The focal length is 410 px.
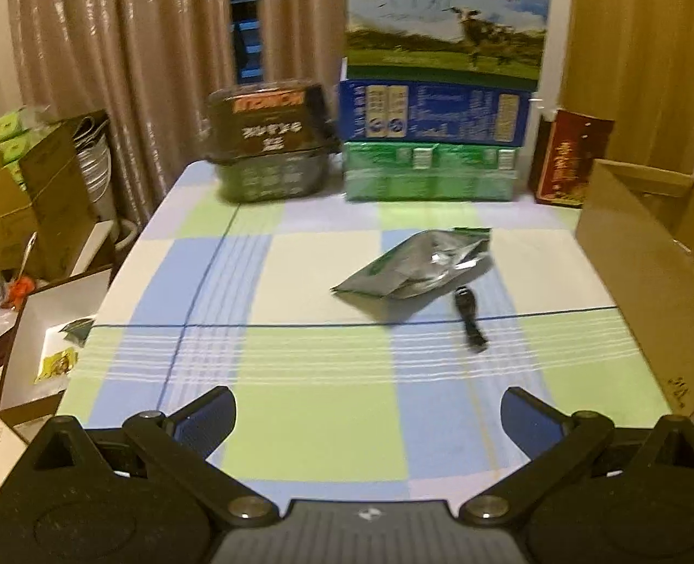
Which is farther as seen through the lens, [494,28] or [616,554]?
[494,28]

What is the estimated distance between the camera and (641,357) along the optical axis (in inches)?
13.80

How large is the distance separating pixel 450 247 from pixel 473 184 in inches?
7.24

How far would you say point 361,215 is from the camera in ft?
1.872

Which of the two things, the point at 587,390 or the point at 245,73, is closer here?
the point at 587,390

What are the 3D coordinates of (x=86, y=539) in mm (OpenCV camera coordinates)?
(-41, 39, 44)

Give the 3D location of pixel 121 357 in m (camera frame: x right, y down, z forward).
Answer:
(-0.238, 0.078, 0.376)

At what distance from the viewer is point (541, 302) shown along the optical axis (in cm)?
42.6

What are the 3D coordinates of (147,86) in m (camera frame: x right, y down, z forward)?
(-0.767, -0.741, 1.286)

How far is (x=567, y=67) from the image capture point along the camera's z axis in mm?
631

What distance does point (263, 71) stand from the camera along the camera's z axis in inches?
52.14

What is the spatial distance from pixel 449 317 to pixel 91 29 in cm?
161.5

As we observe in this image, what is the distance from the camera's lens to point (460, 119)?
522 mm

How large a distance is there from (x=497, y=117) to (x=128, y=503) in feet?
1.940

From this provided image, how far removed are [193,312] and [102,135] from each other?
1237 millimetres

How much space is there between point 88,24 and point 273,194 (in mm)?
1316

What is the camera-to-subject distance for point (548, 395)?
1.082 feet

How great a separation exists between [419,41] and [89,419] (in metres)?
0.568

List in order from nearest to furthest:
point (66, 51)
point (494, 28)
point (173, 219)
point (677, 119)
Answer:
point (494, 28)
point (173, 219)
point (677, 119)
point (66, 51)

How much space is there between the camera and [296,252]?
508mm

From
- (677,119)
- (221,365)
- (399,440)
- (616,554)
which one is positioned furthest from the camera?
(677,119)

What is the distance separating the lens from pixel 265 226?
557 mm

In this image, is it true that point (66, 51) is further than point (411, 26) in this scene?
Yes
